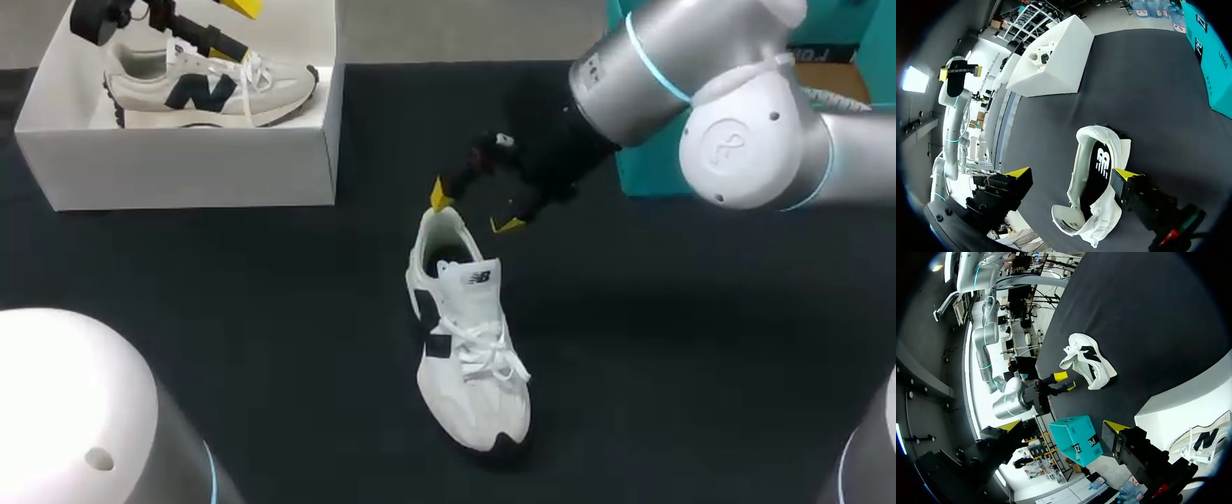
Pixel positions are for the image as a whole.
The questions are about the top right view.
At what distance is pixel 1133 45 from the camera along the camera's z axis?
23.2cm

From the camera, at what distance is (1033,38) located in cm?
290.8

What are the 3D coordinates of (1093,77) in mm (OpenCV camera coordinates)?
(66, -161, 312)

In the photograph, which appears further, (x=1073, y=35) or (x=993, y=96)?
(x=993, y=96)

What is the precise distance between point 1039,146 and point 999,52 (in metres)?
4.632

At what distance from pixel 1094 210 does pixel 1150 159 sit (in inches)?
5.89

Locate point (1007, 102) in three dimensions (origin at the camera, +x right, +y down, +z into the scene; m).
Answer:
(-0.616, -0.254, 0.906)

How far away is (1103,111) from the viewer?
0.270 meters

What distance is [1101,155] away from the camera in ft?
0.688

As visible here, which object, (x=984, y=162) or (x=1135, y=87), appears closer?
(x=1135, y=87)

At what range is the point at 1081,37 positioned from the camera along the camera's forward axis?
29.5cm

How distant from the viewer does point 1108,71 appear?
0.918 feet

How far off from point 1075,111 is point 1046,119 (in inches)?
5.52

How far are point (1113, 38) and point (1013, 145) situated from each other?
28.66 inches

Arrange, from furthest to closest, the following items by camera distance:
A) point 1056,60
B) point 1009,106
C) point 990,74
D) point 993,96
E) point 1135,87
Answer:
point 990,74, point 993,96, point 1009,106, point 1056,60, point 1135,87

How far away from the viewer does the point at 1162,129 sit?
17.3 centimetres

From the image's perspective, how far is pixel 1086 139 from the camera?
0.623ft

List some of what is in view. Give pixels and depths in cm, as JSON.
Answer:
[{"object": "black insole", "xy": [1102, 162], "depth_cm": 20.7}, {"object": "shoe", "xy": [1093, 209], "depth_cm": 12.8}]
